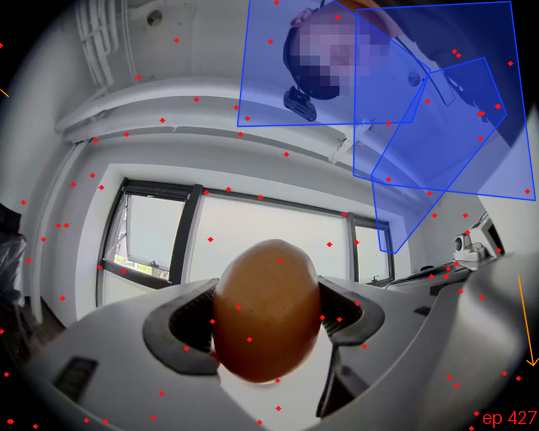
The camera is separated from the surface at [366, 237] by 137 centimeters.
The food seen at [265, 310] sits 6 centimeters from the camera.
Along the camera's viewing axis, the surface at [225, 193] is 109 centimeters out.
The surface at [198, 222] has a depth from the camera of 102 centimeters.
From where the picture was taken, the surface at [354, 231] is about 128 centimeters away.
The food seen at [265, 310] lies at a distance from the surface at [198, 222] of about 113 centimeters.
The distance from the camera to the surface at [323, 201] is 115 centimeters.
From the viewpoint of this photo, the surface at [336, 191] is 105 centimeters away.
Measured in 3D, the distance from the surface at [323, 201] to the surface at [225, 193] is 92 centimeters.
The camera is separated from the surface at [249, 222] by 113 centimeters.
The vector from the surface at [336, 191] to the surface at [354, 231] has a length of 58 centimeters.
